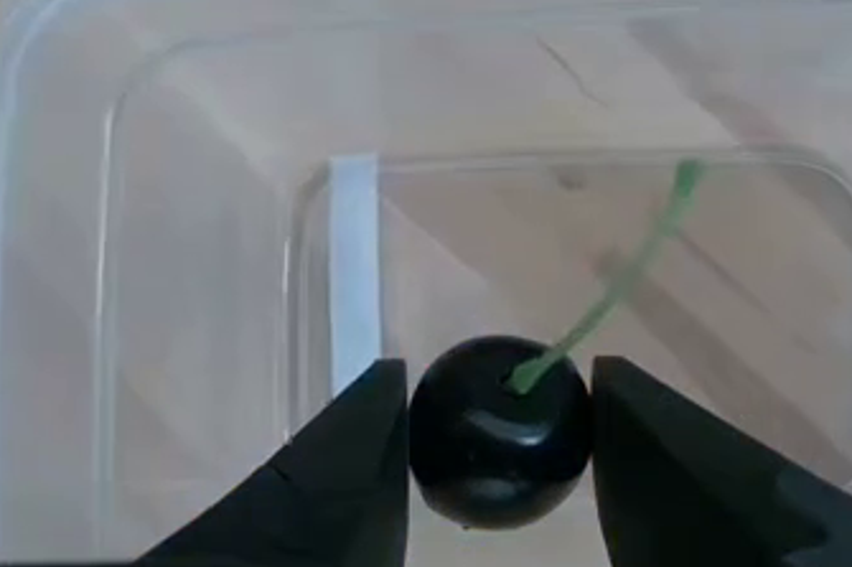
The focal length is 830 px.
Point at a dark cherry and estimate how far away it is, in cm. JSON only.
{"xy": [502, 441], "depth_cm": 10.0}
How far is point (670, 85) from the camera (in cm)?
18.4
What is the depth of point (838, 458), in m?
0.175
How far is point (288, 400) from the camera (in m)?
0.199
